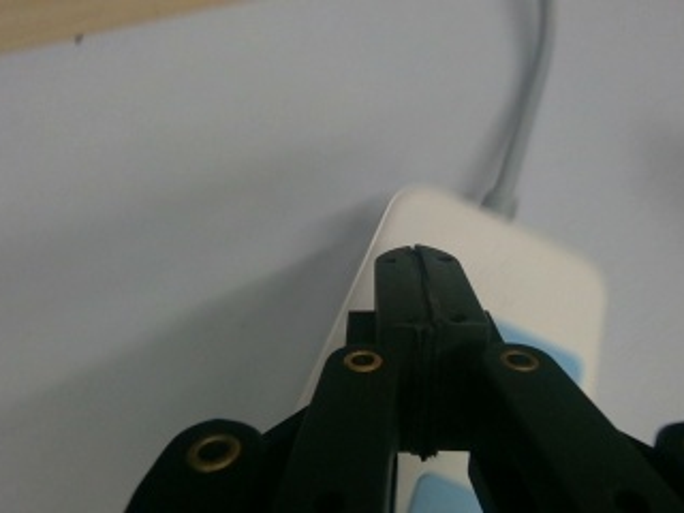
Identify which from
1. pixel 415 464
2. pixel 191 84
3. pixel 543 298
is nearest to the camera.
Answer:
pixel 415 464

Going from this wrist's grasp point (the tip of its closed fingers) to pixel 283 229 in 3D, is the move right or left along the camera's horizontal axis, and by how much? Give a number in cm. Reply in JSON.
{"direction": "left", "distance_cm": 3.6}

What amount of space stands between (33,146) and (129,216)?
0.04 metres

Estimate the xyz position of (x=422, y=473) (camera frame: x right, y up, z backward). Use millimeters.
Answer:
(16, -44, -93)

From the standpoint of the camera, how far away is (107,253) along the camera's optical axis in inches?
5.68

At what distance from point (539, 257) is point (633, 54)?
167 millimetres

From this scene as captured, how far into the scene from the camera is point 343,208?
163 millimetres

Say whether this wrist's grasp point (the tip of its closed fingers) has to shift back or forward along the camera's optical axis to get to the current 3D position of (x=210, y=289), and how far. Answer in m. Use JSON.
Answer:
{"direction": "forward", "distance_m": 0.031}

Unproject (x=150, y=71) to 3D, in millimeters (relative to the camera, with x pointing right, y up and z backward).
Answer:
(-70, 68, -174)

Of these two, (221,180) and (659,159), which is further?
(659,159)

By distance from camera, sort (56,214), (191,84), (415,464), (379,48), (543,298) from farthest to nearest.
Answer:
(379,48)
(191,84)
(56,214)
(543,298)
(415,464)

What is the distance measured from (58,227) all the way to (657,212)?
0.22 metres

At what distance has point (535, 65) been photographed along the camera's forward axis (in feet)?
0.69

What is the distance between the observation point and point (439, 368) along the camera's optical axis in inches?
3.04

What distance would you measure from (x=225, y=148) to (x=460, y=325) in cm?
11.9

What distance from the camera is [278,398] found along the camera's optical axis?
135mm

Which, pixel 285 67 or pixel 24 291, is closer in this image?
pixel 24 291

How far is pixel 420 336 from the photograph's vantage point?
0.08m

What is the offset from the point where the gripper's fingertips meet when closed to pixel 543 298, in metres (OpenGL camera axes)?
(0.040, -0.004, -0.013)

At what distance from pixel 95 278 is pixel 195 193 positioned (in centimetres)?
4.0

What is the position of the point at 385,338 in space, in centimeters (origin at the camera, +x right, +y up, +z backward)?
(0.7, -1.4, -7.8)

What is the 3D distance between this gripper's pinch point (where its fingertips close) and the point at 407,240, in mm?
19

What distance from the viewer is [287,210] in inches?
6.27

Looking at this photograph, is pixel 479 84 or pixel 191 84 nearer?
pixel 191 84

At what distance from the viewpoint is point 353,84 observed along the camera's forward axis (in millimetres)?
187

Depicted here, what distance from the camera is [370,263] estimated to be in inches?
4.06
